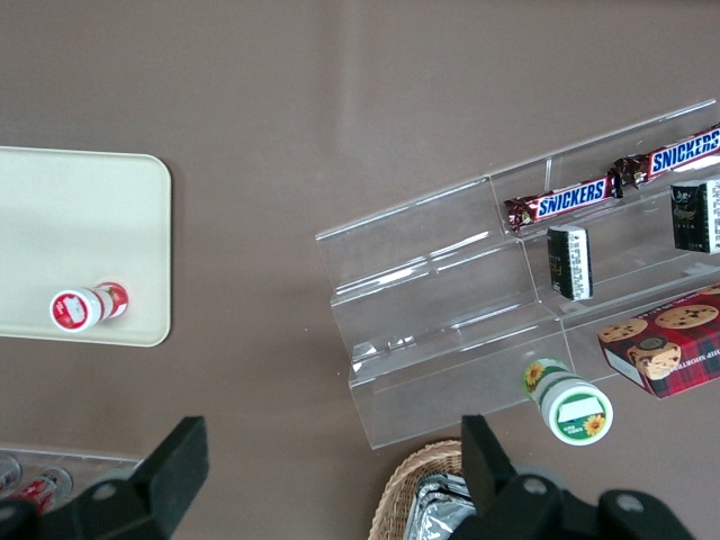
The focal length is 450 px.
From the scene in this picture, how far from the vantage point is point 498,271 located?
23.09 inches

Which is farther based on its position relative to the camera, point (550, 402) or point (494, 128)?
point (494, 128)

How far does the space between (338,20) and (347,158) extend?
0.537ft

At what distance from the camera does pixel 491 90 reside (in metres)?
0.556

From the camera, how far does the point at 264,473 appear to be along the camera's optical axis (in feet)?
2.112

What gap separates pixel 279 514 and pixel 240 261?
374 millimetres

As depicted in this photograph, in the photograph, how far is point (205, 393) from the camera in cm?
63.0

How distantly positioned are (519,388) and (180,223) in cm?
46.9

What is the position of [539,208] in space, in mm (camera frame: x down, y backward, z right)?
(-65, -501, 193)

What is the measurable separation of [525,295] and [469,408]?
17.2 cm

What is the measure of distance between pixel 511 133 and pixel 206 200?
1.320 ft

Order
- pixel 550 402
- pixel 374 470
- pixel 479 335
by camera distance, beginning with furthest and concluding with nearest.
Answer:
pixel 374 470, pixel 479 335, pixel 550 402

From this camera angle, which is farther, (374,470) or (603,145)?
(374,470)

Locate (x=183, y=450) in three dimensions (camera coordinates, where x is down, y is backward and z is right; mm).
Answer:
(51, -124, -51)

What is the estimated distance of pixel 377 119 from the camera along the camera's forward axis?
565 mm

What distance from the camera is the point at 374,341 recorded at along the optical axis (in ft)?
1.977

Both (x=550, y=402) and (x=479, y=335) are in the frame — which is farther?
(x=479, y=335)

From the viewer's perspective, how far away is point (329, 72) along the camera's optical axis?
55.9 centimetres

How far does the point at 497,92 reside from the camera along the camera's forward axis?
55.6 cm

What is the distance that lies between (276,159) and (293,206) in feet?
0.211

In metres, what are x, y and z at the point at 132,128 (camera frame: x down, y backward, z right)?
(-0.180, -0.584, -0.305)

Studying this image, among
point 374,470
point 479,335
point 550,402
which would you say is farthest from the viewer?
point 374,470

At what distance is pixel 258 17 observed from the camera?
0.553 metres
